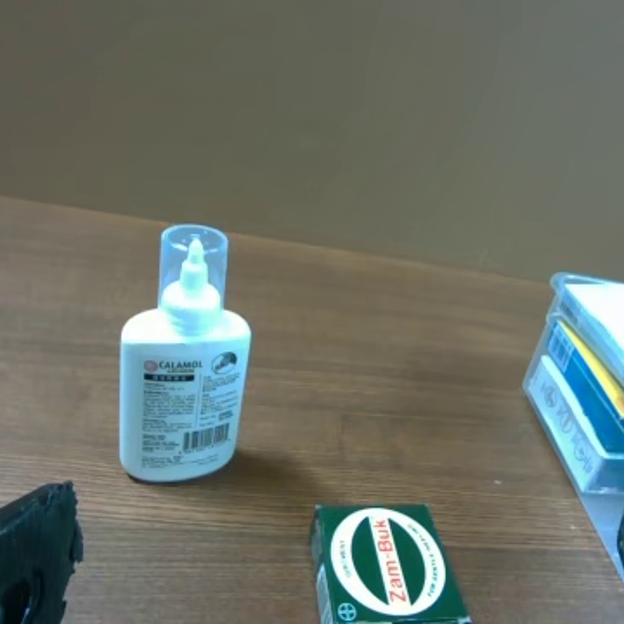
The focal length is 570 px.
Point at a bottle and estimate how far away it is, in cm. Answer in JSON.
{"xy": [184, 338], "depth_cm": 26.3}
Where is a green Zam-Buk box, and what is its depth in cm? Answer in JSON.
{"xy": [380, 564], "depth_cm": 26.2}
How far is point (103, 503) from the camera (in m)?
0.289
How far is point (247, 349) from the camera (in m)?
0.289
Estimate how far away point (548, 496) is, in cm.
36.6
